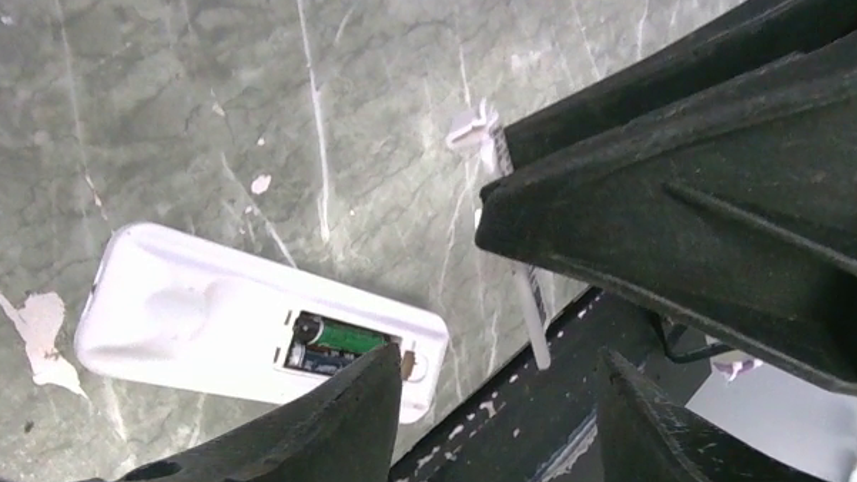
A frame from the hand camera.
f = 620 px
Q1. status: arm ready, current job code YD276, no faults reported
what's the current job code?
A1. the current job code is YD276.

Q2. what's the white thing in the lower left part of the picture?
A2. it looks like a white remote control lying face down with its battery compartment open.

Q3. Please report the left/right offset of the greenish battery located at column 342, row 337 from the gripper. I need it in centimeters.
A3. 6.2 to the left

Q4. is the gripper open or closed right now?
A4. the gripper is open, with a gap between its fingers.

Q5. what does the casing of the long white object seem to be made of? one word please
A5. plastic

